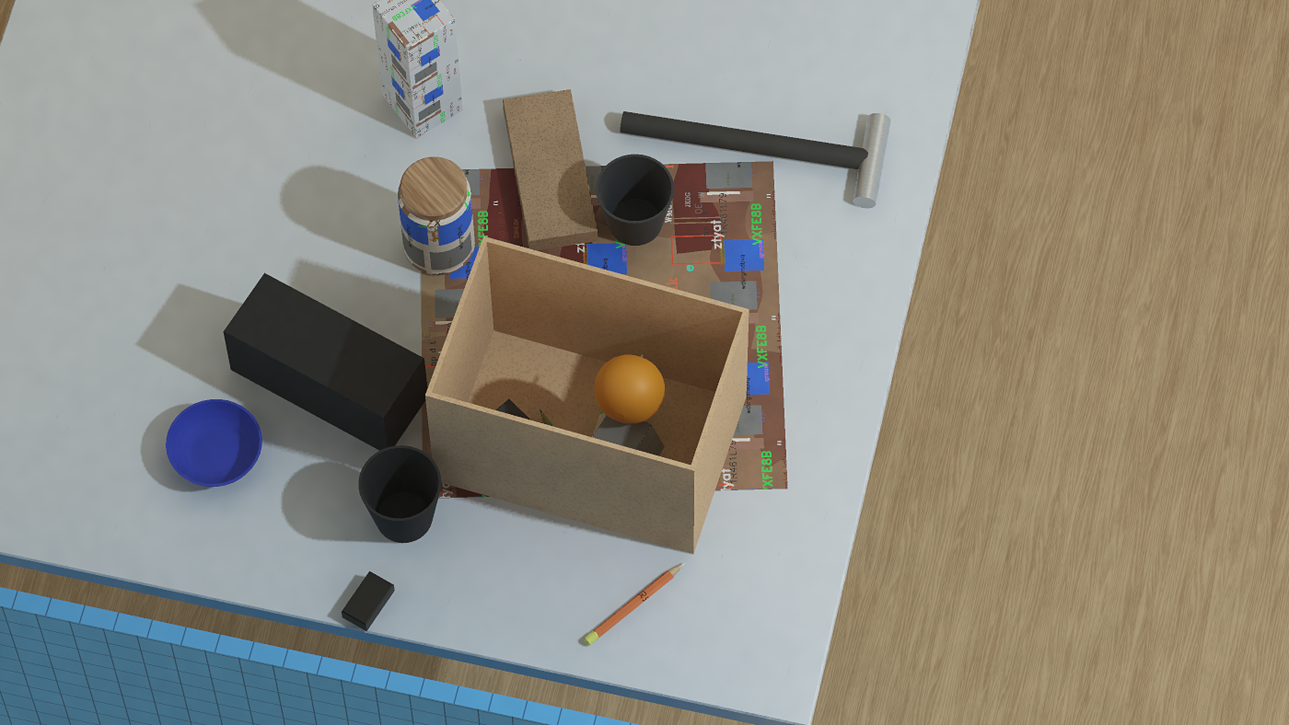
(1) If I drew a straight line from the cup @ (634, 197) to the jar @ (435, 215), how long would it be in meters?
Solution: 0.27 m
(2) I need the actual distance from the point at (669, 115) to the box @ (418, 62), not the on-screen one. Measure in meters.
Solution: 0.33 m
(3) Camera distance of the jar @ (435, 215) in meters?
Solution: 5.21 m
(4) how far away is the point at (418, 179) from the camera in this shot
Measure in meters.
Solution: 5.23 m
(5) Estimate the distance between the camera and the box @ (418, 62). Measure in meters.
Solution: 5.27 m
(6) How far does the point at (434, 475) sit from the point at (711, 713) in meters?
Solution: 0.40 m
